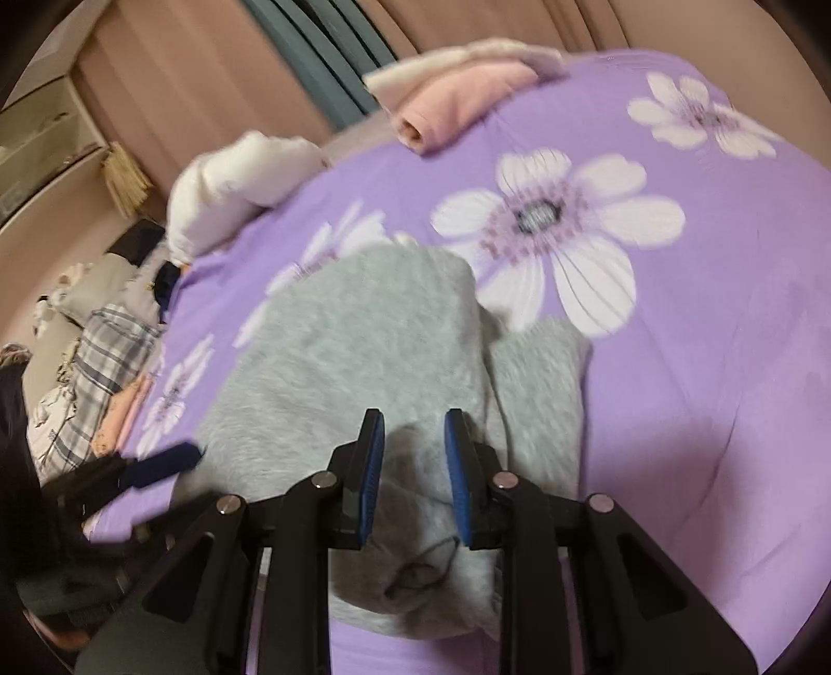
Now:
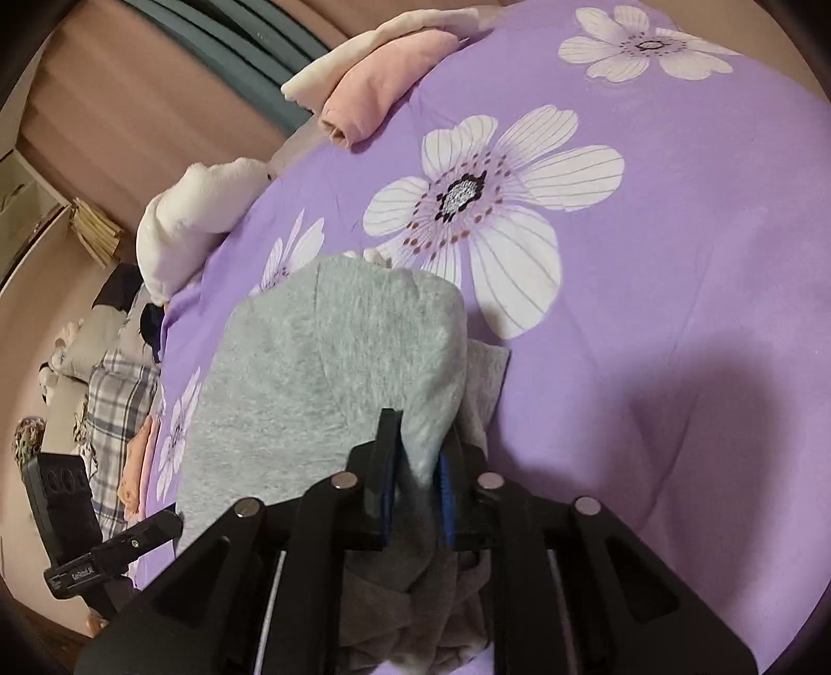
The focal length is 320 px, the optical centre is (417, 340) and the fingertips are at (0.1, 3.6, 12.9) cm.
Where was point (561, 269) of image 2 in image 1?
[636, 290]
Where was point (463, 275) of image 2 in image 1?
[546, 282]
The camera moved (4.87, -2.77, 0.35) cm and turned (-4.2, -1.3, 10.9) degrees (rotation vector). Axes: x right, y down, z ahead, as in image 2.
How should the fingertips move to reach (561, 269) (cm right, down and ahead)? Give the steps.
Same point in image 1: (636, 290)
Lens distortion: too large to triangulate
Depth ≈ 13.4 cm
Right of the camera ≈ 6.7 cm
Down from the camera ≈ -3.3 cm
Offset = (right, down, depth) - fingertips = (6.7, -3.3, 13.4) - (0.1, 3.6, 12.9) = (6.6, -6.9, 0.5) cm
Would the fingertips close on that exact spot? no
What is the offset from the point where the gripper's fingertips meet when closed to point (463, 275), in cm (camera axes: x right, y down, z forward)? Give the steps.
Same point in image 1: (546, 282)
Lens distortion: too large to triangulate
Depth ≈ 17.3 cm
Right of the camera = (x - centre x) × depth / focal length = (463 - 417) × 17.3 / 320 = 2.5 cm
Down from the camera = (y - centre y) × depth / focal length = (275 - 340) × 17.3 / 320 = -3.5 cm
Offset = (right, down, depth) - fingertips = (2.5, -3.5, 17.3) - (0.1, 3.6, 12.9) = (2.4, -7.1, 4.4) cm
Would the fingertips close on that exact spot? no
